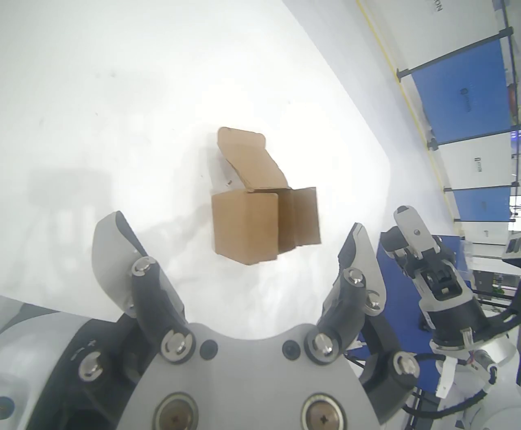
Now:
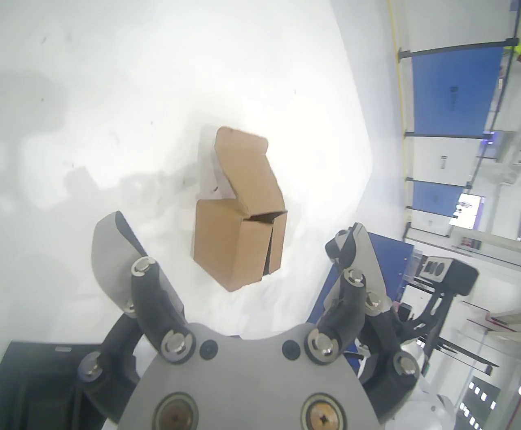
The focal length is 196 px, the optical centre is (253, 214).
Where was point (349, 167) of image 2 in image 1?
[362, 169]
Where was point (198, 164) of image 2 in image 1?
[209, 167]
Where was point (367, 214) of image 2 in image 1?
hidden
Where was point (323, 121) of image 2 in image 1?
[322, 128]
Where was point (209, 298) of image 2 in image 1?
[233, 300]
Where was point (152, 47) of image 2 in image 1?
[164, 82]
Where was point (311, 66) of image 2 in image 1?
[299, 84]
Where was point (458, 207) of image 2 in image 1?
[512, 210]
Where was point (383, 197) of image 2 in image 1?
[424, 213]
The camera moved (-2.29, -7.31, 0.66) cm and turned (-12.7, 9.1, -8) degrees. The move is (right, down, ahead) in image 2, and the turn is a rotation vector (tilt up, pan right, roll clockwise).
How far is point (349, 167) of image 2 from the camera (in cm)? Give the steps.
Same point in image 1: (362, 169)
Lens distortion: small
Corrected for the turn = (362, 169) rotated by (12.7, -9.1, 8) degrees = (338, 140)
Disparity in y = 140 - 167 = -27 px
Pixels from centre = 140 - 214 = -74 px
Depth = (focal length * move down - pixels from centre * move ahead) / disparity = (196 * (-7.31) - (-74) * 0.66) / (-27) = (-1432.76 - (-48.84)) / (-27) = -1383.92 / (-27) = 51.3 cm
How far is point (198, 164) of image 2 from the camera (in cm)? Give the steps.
Same point in image 1: (209, 167)
Lens distortion: small
Corrected for the turn = (209, 167) rotated by (12.7, -9.1, 8) degrees = (181, 105)
Disparity in y = 105 - 164 = -59 px
Pixels from centre = 105 - 214 = -109 px
Depth = (focal length * move down - pixels from centre * move ahead) / disparity = (196 * (-7.31) - (-109) * 0.66) / (-59) = (-1432.76 - (-71.94)) / (-59) = -1360.82 / (-59) = 23.1 cm
